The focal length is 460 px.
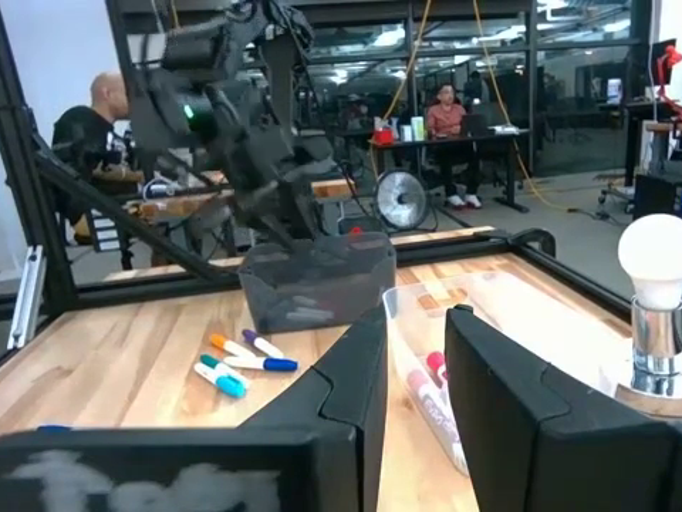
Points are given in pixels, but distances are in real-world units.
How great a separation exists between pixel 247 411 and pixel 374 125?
3559 millimetres

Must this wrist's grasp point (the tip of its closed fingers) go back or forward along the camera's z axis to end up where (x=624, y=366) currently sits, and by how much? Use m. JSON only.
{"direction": "forward", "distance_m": 0.282}

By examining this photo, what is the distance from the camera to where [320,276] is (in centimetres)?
55.8

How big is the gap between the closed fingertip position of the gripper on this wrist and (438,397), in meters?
0.30

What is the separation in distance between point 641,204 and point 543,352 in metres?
3.36

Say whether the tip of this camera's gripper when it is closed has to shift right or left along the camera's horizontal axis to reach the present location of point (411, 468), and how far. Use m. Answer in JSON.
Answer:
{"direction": "right", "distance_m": 0.033}

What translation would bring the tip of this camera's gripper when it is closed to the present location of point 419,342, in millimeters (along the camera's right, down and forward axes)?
(70, 79, 411)

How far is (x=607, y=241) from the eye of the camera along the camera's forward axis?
308.1 cm

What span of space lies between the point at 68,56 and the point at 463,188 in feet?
10.36

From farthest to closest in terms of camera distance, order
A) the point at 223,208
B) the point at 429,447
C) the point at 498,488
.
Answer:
the point at 223,208 > the point at 429,447 > the point at 498,488

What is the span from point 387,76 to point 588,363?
3.78 meters

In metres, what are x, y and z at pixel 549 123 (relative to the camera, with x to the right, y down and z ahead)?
(1.954, -1.247, 4.161)

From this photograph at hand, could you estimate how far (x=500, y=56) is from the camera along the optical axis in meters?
3.94

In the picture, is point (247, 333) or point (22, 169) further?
point (22, 169)

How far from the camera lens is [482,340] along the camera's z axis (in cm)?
8.4

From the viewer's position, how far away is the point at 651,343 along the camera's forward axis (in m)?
0.36

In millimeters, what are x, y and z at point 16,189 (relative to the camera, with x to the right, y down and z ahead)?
(-442, -91, 666)

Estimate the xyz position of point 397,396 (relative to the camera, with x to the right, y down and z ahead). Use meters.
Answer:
(0.053, 0.130, 0.428)

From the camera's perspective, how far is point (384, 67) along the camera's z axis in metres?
3.84

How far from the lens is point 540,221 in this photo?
12.268 ft

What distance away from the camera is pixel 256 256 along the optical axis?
0.56 meters

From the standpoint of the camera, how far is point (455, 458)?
0.34 meters

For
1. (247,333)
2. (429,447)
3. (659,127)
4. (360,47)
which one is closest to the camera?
(429,447)

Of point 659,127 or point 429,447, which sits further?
point 659,127

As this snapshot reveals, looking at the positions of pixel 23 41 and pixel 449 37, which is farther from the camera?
pixel 449 37

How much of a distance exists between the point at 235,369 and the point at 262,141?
0.819ft

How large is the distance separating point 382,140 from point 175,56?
3.12 m
